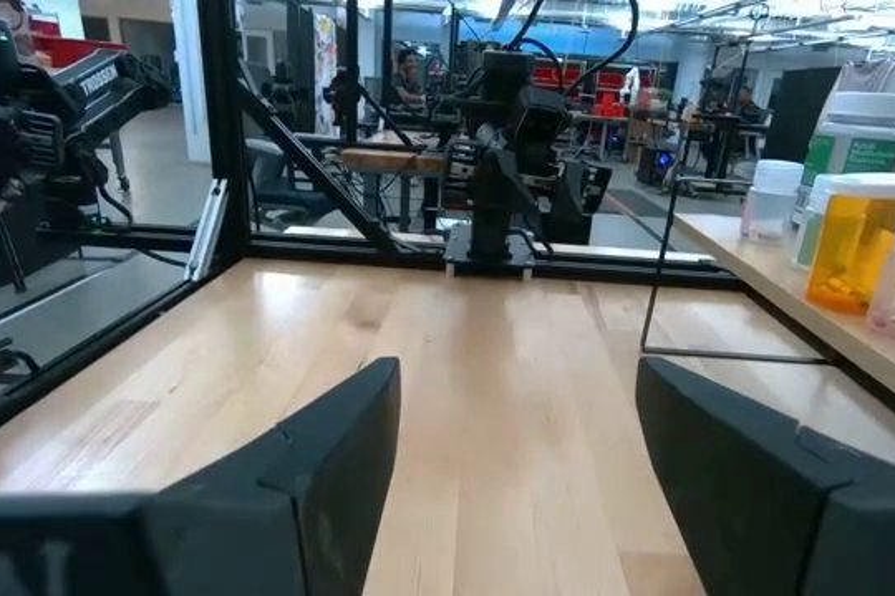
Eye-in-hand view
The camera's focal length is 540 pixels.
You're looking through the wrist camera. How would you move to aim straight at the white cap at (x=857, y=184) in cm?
18.1 centimeters right, then 1.6 centimeters up.

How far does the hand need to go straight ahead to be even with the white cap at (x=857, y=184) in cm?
17.1 centimeters.

